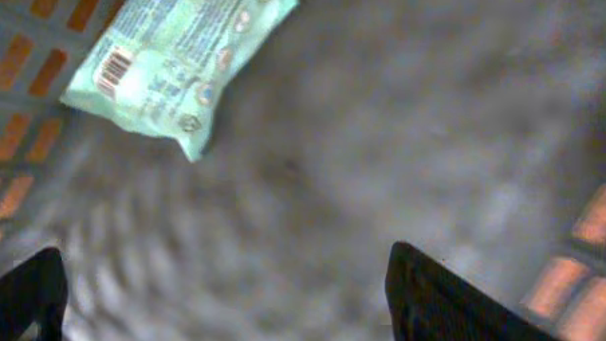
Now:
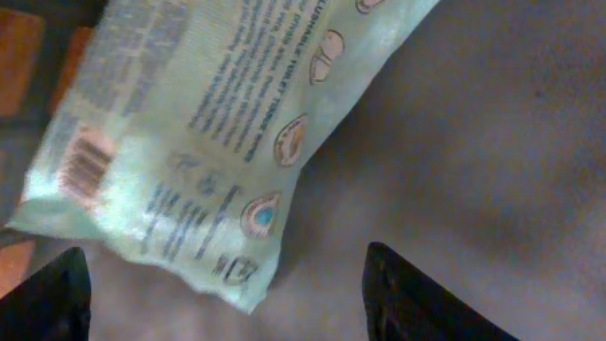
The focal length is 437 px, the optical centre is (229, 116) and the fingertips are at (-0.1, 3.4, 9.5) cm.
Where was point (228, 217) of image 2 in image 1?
[189, 91]
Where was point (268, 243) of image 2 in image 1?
[207, 111]
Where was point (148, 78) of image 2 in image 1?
[155, 24]
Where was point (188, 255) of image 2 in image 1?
[166, 113]
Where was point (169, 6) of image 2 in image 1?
out of view
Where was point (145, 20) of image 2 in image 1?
out of view
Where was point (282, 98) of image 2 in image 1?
[221, 36]
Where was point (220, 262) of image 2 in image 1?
[183, 117]
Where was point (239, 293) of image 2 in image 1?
[189, 140]
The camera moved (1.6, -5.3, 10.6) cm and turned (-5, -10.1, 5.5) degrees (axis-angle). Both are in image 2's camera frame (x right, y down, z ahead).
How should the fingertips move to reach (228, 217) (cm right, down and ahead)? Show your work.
Match in image 1: (189, 91)
Lens distortion: small
Without the rotation = (189, 91) rotated by (5, 10.1, -5.5) degrees = (262, 53)
Parallax in y = 53 - 217 = -164 px
Pixels from centre = 53 - 116 = -63 px
Depth = (focal length * move down - pixels from centre * move ahead) / parallax = (437 * (-5.3) - (-63) * 10.6) / (-164) = (-2316.1 - (-667.8)) / (-164) = -1648.3 / (-164) = 10.1 cm
Right of the camera = (x - centre x) * depth / focal length = (228 - 229) * 10.1 / 437 = 0.0 cm
Down from the camera = (y - centre y) * depth / focal length = (217 - 116) * 10.1 / 437 = 2.3 cm
From the fingertips = (right, down, depth) - fingertips = (0.0, 2.3, 10.1) - (-0.1, 3.4, 9.5) = (0.1, -1.1, 0.6) cm
Between the fingers? maybe
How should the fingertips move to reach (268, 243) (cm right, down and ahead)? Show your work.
Match in image 1: (207, 111)
Lens distortion: small
Without the rotation = (207, 111) rotated by (5, 10.1, -5.5) degrees = (282, 71)
Parallax in y = 71 - 243 = -172 px
Pixels from centre = 71 - 116 = -45 px
Depth = (focal length * move down - pixels from centre * move ahead) / parallax = (437 * (-5.3) - (-45) * 10.6) / (-172) = (-2316.1 - (-477)) / (-172) = -1839.1 / (-172) = 10.7 cm
Right of the camera = (x - centre x) * depth / focal length = (268 - 229) * 10.7 / 437 = 1.0 cm
Down from the camera = (y - centre y) * depth / focal length = (243 - 116) * 10.7 / 437 = 3.1 cm
From the fingertips = (right, down, depth) - fingertips = (1.0, 3.1, 10.7) - (-0.1, 3.4, 9.5) = (1.1, -0.3, 1.2) cm
Between the fingers? maybe
